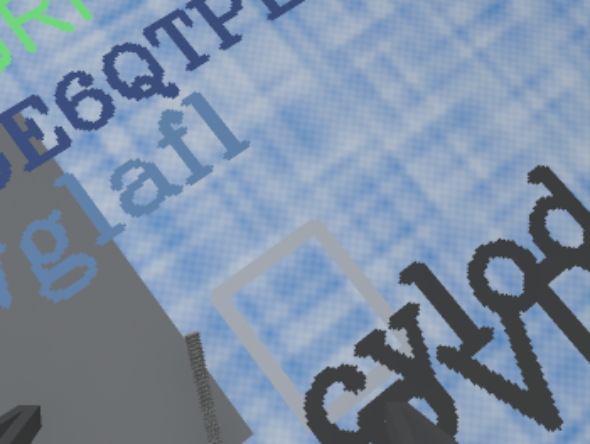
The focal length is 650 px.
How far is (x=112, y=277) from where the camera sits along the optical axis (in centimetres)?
12.2

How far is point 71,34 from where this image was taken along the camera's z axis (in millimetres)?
137

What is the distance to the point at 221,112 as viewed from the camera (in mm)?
134

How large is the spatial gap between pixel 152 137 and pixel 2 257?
0.037m

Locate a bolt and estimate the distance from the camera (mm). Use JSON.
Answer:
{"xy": [208, 412], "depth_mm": 112}

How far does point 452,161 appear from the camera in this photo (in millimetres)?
136

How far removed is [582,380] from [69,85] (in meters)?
0.117

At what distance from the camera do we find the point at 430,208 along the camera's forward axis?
13.2 cm

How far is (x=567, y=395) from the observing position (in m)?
0.123

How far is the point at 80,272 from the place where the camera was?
0.122 metres

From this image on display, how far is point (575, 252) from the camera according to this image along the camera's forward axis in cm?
13.2

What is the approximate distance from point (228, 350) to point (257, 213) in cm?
2.7

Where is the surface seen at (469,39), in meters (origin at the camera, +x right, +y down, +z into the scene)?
(0.039, -0.040, 0.145)

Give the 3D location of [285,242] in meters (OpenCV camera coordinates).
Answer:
(-0.002, 0.004, 0.127)
